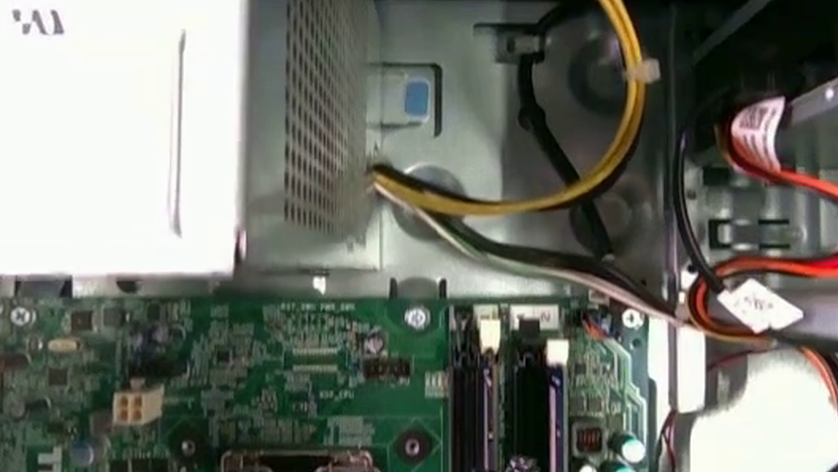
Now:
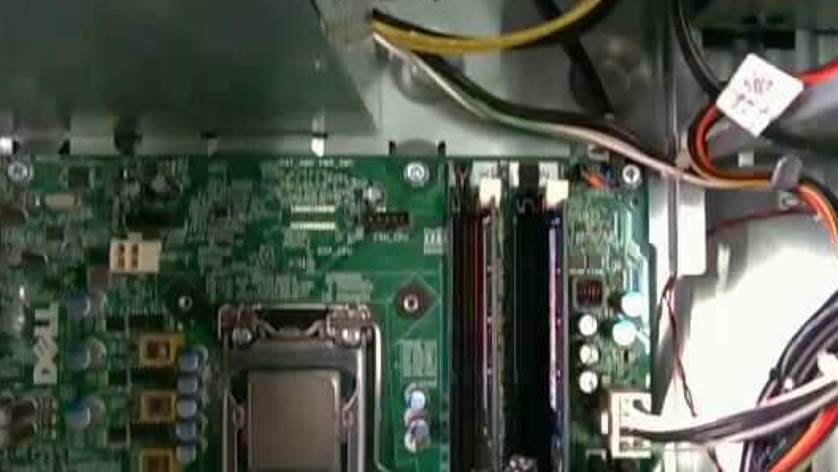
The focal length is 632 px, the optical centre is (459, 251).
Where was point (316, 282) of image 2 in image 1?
[318, 425]
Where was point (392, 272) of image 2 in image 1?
[394, 416]
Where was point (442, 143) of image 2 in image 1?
[442, 281]
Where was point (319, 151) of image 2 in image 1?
[321, 290]
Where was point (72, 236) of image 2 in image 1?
[74, 379]
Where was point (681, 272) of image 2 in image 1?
[680, 409]
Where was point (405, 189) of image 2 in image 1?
[406, 332]
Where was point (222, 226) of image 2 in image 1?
[225, 370]
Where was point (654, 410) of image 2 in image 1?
out of view
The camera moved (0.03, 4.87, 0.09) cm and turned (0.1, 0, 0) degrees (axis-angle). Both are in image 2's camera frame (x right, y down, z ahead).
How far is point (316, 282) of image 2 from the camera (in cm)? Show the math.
In image 1: (318, 425)
Lens distortion: small
Corrected for the turn = (318, 425) rotated by (-0.1, 0, 0) degrees = (318, 426)
Shift in y = 426 - 282 = 144 px
Pixels from centre = 426 - 251 = 175 px
Depth = (focal length · move down - pixels from centre · move ahead) / shift = (632 · 4.87 - 175 · 0.09) / 144 = (3077.84 - 15.75) / 144 = 3062.09 / 144 = 21.3 cm
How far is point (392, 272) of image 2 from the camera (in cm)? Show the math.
In image 1: (394, 416)
Lens distortion: small
Corrected for the turn = (394, 416) rotated by (-0.1, 0, 0) degrees = (394, 417)
Shift in y = 417 - 272 = 145 px
Pixels from centre = 417 - 251 = 166 px
Depth = (focal length · move down - pixels from centre · move ahead) / shift = (632 · 4.87 - 166 · 0.09) / 145 = (3077.84 - 14.94) / 145 = 3062.9 / 145 = 21.1 cm
